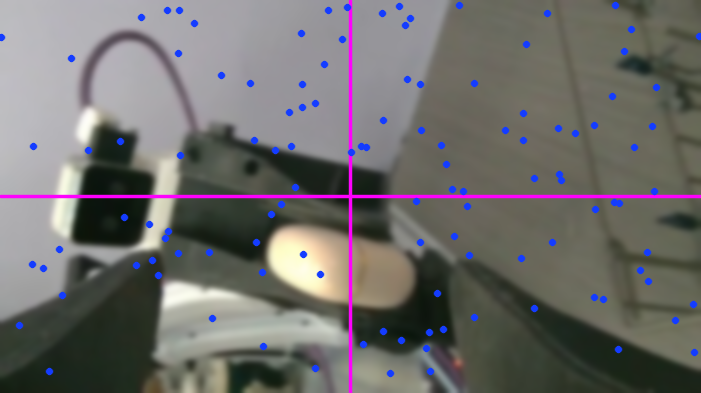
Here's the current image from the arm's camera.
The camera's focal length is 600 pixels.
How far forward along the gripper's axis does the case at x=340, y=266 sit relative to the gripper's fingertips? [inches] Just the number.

1.2

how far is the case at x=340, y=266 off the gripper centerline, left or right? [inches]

0.5 right

